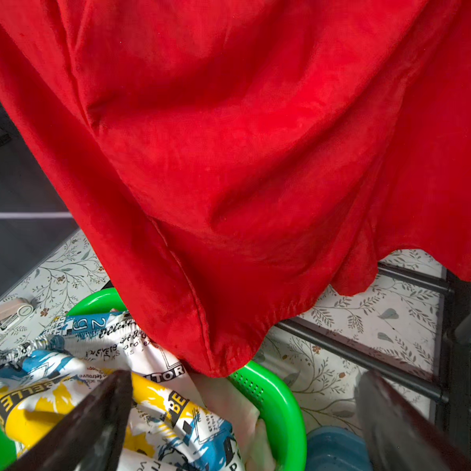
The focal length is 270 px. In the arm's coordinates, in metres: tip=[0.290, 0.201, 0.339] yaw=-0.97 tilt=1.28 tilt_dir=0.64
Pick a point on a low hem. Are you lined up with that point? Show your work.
Low hem: at (220, 358)
Going straight down, the gripper lands: below the picture
Error right in the picture ≈ -0.060 m
Error up in the picture ≈ 0.097 m
Picture right, in the arm's axes = (cos(yaw), sin(yaw)) = (cos(-0.97), sin(-0.97)) = (0.565, -0.825)
Picture up, in the arm's axes = (-sin(yaw), cos(yaw)) = (0.825, 0.565)
Move = error right × picture right + error up × picture up = -0.060 × (0.565, -0.825) + 0.097 × (0.825, 0.565) = (0.046, 0.104) m
New position = tip + move = (0.290, 0.201) + (0.046, 0.104) = (0.336, 0.305) m
Distance to move = √(0.046² + 0.104²) = 0.114 m
Lined up (within 0.02 m)? 0.114 ≥ 0.02, so no
